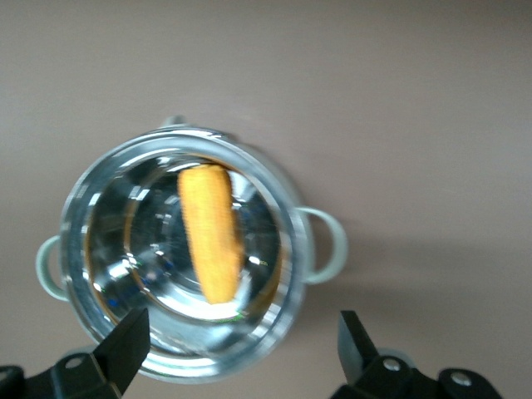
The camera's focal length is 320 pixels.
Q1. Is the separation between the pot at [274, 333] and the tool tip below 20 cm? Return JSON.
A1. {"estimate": true}

